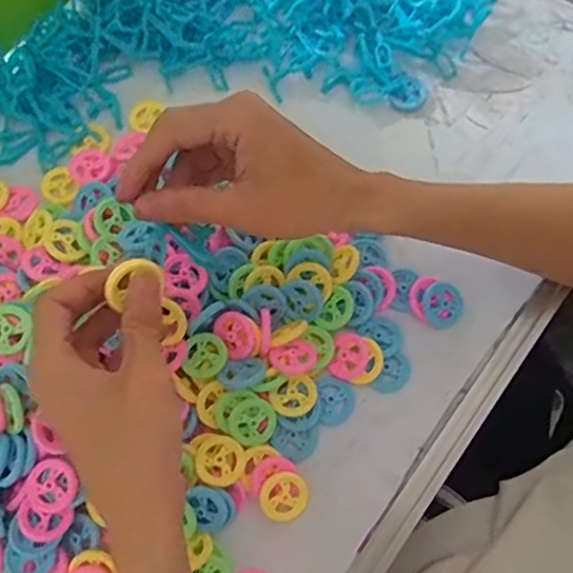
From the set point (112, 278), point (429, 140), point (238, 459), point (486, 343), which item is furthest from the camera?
point (429, 140)

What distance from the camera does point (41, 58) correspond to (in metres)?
0.45

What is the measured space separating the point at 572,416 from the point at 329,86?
347mm

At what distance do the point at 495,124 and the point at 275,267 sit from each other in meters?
0.21

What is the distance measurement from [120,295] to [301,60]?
0.876ft

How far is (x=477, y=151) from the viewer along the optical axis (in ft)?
1.50

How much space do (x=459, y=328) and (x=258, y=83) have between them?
24.2cm

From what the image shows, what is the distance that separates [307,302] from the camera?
0.39 metres

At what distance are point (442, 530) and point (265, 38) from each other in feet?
1.28

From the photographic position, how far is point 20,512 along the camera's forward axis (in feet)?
1.08

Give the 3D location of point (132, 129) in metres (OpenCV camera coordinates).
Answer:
(-0.116, -0.118, 0.452)

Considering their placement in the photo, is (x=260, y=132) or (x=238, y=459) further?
(x=238, y=459)

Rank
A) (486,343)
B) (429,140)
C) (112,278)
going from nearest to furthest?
(112,278) < (486,343) < (429,140)

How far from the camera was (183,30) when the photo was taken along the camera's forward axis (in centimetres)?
46.1

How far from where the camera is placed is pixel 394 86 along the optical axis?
46.6 centimetres

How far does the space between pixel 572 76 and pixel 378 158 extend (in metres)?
0.17

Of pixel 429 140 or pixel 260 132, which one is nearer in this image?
pixel 260 132

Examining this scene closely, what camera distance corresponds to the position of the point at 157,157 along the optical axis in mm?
303

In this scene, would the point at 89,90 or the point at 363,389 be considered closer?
the point at 363,389

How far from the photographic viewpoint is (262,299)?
0.39m

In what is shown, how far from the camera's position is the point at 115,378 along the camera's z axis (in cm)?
26.9

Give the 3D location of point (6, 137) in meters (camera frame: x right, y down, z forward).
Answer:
(-0.208, -0.110, 0.445)

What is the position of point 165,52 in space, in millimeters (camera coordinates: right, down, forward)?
(-93, -180, 469)
